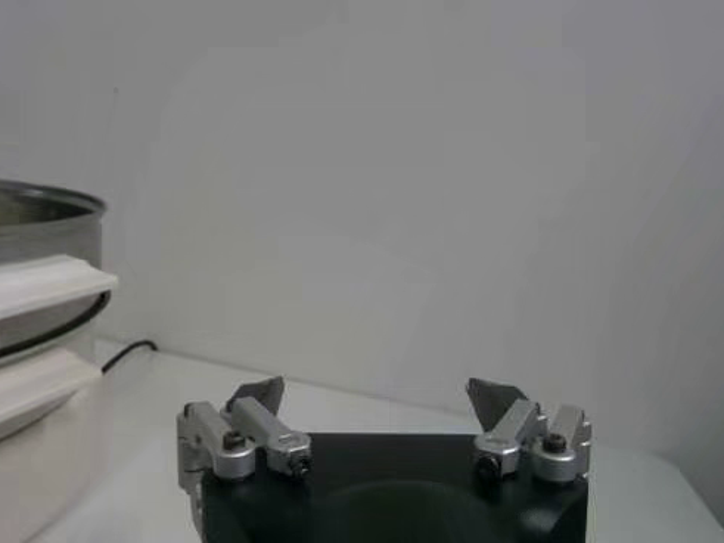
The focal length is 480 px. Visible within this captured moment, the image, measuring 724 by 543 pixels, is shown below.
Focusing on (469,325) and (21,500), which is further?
(469,325)

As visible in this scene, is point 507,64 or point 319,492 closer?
point 319,492

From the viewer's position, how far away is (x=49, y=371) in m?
0.284

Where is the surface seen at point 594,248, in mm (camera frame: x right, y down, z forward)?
(238, -23, 497)

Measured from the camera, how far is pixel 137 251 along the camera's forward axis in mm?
625

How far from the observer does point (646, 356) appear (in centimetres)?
50.6

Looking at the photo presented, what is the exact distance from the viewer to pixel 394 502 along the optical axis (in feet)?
0.427

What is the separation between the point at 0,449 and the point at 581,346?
0.512 m

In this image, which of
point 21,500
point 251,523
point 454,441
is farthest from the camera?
point 21,500

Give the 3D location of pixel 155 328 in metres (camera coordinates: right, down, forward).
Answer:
(-0.276, 0.076, 0.640)

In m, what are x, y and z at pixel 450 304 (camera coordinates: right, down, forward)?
(0.099, 0.037, 0.544)

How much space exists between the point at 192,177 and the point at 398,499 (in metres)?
0.537

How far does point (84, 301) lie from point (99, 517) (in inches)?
6.50

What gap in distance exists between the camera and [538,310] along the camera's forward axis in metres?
0.522

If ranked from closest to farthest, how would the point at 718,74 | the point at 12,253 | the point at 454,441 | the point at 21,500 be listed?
the point at 454,441
the point at 12,253
the point at 21,500
the point at 718,74

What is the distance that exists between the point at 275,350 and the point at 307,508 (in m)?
0.489

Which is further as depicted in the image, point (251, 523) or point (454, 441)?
point (454, 441)

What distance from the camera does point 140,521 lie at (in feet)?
1.173

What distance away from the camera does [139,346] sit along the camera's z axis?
2.076ft

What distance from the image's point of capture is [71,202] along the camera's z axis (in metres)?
0.412

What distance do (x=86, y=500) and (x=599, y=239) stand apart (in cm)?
51.9

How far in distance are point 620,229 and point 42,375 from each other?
504 millimetres

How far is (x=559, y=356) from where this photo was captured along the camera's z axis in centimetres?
52.7
